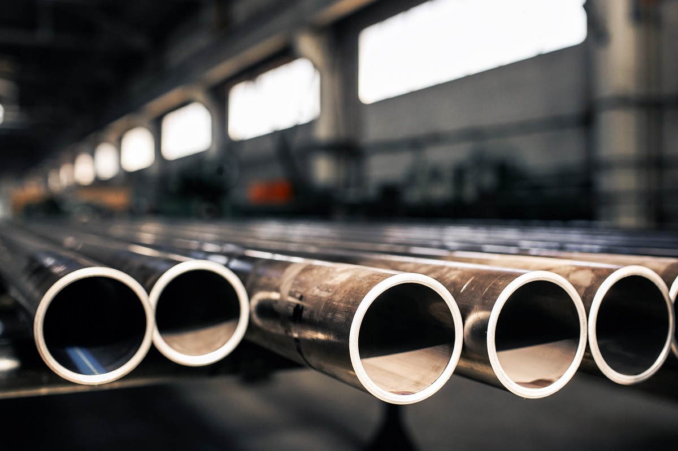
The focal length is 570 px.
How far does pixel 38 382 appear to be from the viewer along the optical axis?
0.88 meters

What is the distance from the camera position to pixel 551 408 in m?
2.06

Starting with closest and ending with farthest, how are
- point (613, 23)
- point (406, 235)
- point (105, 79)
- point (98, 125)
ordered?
point (406, 235) < point (613, 23) < point (105, 79) < point (98, 125)

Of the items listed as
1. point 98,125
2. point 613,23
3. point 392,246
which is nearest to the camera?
point 392,246

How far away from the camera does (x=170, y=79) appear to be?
13.5 m

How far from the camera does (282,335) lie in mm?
802

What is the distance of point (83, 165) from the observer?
24844 millimetres

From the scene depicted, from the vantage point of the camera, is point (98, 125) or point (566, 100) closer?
point (566, 100)

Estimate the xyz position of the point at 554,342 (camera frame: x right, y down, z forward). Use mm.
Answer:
(299, 163, 792)

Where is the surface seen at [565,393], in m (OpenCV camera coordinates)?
(0.89, 0.66, 2.23)

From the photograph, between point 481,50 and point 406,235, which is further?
point 481,50

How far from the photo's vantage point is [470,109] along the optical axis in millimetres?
7746

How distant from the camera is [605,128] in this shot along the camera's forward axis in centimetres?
582

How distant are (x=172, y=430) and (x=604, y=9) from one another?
18.5 ft

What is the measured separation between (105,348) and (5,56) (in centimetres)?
1616

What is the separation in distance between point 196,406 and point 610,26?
5.41 metres

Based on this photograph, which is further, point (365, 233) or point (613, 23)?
point (613, 23)

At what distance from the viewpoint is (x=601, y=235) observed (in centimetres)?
196

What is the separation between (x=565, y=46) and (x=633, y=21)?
89cm

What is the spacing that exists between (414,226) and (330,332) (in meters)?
2.56

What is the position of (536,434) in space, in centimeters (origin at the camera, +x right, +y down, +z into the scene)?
(64, 68, 185)

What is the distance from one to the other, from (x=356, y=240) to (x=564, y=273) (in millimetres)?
1129

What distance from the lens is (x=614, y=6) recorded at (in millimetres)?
5574
